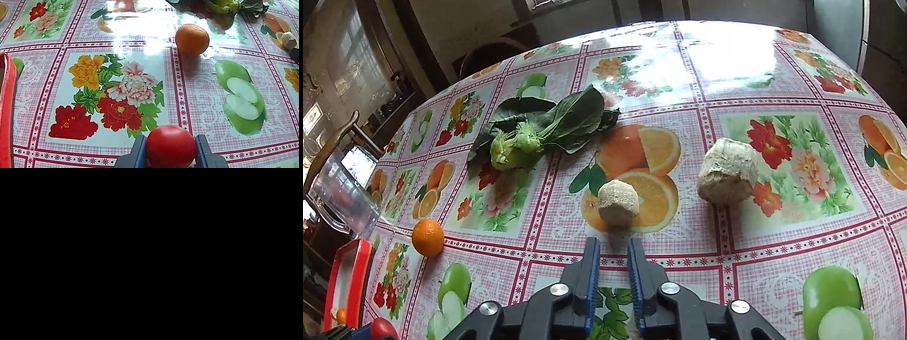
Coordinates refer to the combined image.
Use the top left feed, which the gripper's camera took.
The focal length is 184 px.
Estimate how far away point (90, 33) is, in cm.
19.2
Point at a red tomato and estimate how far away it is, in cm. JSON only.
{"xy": [170, 149], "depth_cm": 10.3}
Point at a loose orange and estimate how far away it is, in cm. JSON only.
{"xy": [192, 39], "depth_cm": 17.2}
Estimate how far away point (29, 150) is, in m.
0.108
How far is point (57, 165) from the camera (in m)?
0.108
